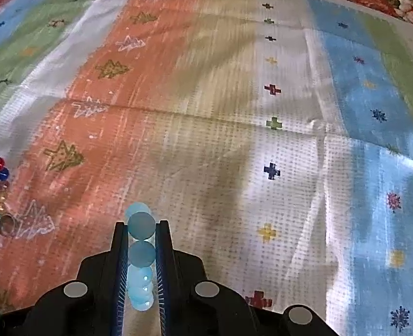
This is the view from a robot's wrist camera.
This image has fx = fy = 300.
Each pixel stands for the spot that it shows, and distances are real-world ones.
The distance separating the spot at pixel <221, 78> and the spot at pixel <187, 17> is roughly sixteen centimetres.
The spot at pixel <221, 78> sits thirty-four centimetres from the camera.
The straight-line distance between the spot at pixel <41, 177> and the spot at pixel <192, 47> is twenty-five centimetres.
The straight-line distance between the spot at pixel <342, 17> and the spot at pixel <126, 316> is fifty-eight centimetres.
